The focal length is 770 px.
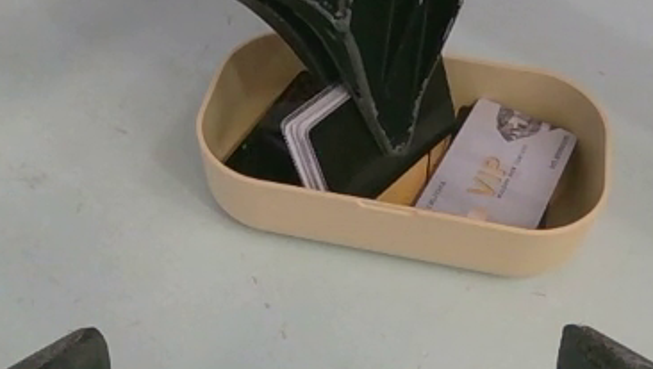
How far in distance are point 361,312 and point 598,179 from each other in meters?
0.124

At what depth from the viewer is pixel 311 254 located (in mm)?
363

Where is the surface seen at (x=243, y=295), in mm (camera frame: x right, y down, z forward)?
(-38, 51, 349)

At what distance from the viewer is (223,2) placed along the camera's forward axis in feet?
1.560

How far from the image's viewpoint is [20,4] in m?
0.471

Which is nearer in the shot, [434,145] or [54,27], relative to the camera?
[434,145]

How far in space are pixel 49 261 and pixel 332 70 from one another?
0.520 ft

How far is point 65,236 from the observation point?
36.8 centimetres

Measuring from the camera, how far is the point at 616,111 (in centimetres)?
42.5

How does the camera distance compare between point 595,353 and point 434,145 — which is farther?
point 434,145

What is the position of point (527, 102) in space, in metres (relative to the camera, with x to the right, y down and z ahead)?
(0.101, -0.041, 0.390)

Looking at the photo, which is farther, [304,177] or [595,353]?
[304,177]

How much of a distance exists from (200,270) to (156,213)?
0.041m

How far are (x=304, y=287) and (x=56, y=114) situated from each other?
0.171 m

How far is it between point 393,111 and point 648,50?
0.673 feet

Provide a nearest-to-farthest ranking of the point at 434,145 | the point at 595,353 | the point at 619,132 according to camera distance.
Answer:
the point at 595,353 → the point at 434,145 → the point at 619,132

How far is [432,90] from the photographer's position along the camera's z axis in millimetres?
368

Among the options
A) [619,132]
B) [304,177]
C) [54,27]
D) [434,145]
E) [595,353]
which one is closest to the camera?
[595,353]

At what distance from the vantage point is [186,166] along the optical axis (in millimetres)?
396

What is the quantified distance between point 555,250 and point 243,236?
145 mm

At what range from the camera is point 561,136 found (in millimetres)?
383

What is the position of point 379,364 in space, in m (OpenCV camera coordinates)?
(0.023, 0.079, 0.328)

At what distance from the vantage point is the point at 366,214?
0.333m
